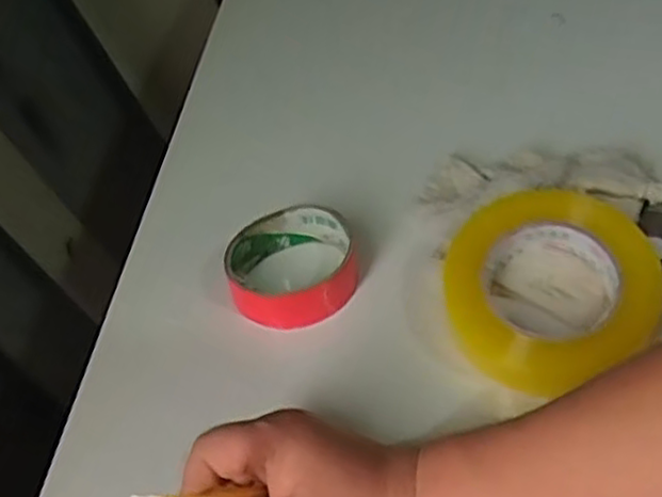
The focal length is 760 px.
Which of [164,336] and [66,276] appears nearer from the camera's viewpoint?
[164,336]

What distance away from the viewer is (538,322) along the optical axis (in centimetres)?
47.5

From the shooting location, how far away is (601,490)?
31.9 centimetres

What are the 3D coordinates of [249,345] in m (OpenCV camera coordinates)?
(-0.051, 0.061, 0.486)

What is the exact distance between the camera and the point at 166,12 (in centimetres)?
128.7

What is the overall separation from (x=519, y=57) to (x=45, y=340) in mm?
751

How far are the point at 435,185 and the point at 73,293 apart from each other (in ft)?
2.249

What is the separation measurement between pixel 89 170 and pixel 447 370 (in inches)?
37.69

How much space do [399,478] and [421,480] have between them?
11 mm

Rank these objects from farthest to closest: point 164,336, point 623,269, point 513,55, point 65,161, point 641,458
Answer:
point 65,161
point 513,55
point 164,336
point 623,269
point 641,458

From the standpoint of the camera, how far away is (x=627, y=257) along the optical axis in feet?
1.424

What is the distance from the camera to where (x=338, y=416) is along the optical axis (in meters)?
0.445

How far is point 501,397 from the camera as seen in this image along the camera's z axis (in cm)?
44.5

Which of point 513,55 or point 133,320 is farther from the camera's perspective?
point 513,55

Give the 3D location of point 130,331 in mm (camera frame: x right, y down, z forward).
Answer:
(-130, 54, 500)

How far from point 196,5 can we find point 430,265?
3.066ft

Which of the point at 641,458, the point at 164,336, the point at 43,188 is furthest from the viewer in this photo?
the point at 43,188

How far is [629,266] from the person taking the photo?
433 mm

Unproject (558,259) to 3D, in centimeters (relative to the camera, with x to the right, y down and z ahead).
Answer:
(14.4, 0.7, 47.6)

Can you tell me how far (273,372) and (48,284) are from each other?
722 mm

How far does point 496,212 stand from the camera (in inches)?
17.99

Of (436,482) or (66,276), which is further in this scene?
(66,276)

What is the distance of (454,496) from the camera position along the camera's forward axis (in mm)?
346
